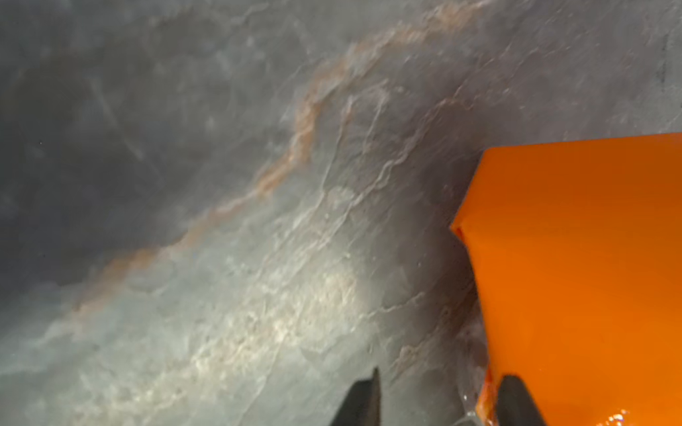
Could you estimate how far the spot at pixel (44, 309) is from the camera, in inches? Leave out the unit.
5.3
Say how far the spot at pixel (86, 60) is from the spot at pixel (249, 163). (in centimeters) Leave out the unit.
4.8
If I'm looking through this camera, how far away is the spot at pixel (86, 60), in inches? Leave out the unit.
4.9
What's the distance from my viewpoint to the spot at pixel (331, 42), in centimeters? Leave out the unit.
15.0
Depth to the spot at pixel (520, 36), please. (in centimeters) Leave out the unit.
18.8
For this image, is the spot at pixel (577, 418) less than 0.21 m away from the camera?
yes
